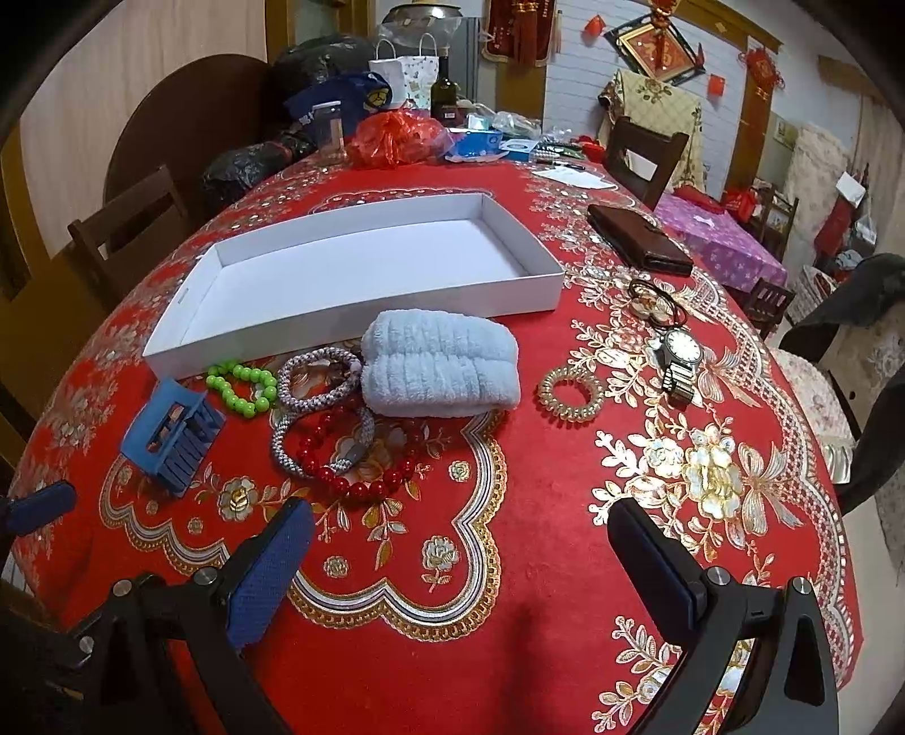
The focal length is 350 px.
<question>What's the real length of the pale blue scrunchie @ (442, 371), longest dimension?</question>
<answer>3.0 inches</answer>
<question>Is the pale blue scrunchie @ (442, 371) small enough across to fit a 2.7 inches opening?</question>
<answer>yes</answer>
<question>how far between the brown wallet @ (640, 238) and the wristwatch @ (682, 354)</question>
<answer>8.1 inches</answer>
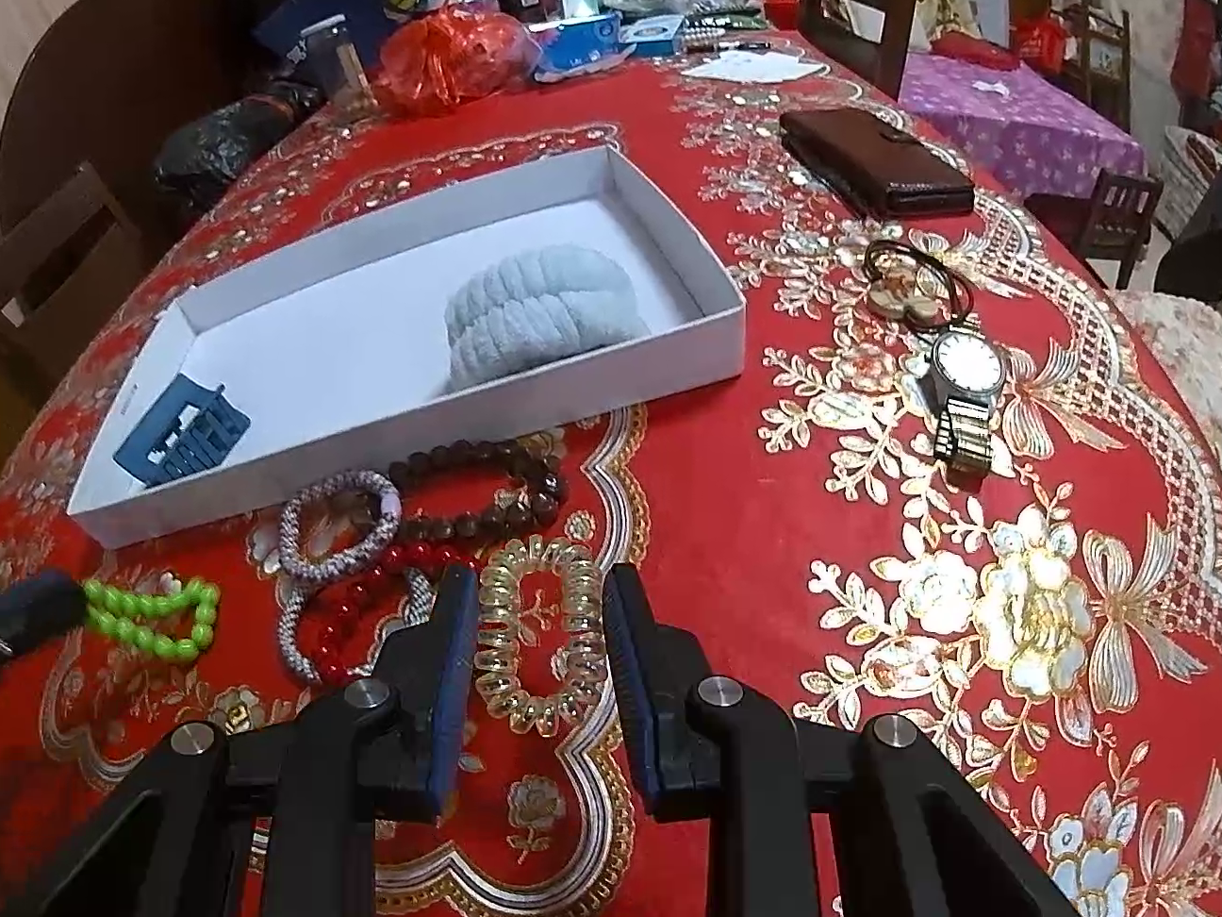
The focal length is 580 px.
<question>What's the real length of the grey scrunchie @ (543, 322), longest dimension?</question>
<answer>3.0 inches</answer>
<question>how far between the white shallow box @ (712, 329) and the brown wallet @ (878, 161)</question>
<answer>9.0 inches</answer>
